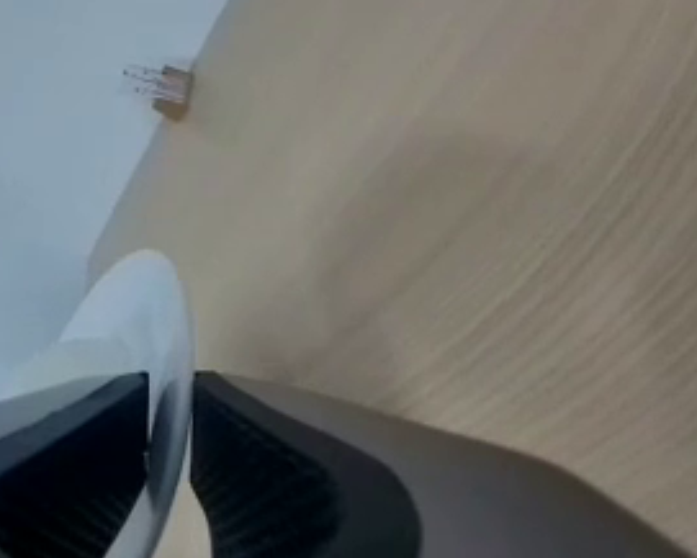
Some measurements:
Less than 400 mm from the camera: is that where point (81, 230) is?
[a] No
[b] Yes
[a]
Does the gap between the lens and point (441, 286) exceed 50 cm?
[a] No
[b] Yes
[a]
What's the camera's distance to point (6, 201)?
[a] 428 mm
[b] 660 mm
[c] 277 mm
[b]
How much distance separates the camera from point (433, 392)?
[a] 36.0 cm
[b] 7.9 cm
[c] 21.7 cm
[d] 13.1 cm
[c]
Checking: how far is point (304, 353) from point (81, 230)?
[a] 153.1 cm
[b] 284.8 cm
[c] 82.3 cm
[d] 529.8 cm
[c]
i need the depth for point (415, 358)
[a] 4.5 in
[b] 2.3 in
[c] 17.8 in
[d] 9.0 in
[d]
